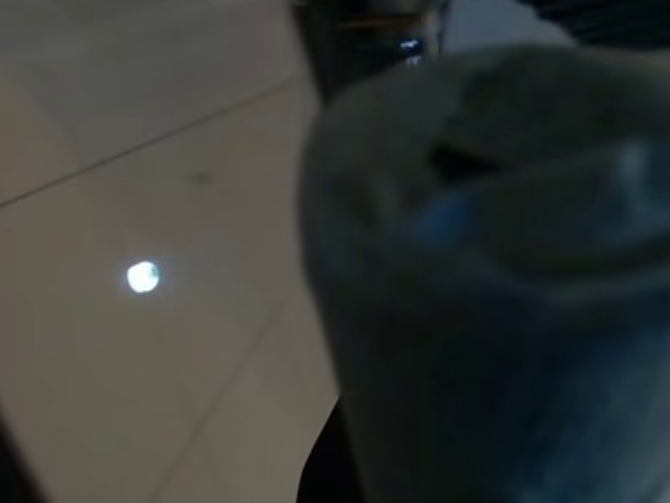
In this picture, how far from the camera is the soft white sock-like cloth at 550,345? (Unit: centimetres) 8.5 cm
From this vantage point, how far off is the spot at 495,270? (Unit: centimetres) 8.9 cm
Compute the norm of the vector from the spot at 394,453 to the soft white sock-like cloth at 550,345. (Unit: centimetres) 2.9 cm
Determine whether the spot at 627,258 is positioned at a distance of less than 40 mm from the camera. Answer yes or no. No
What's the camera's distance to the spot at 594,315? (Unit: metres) 0.084 m
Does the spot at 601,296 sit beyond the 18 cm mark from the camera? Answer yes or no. No
